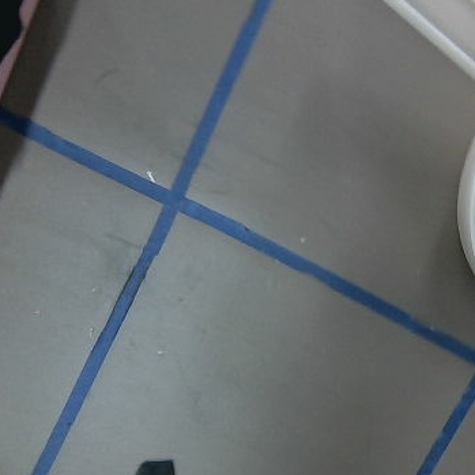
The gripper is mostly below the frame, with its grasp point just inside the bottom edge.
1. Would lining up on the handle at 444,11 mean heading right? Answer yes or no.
Yes.
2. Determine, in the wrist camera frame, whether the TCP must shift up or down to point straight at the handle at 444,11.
Up.
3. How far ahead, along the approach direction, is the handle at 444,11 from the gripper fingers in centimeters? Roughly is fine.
Roughly 21 centimetres.
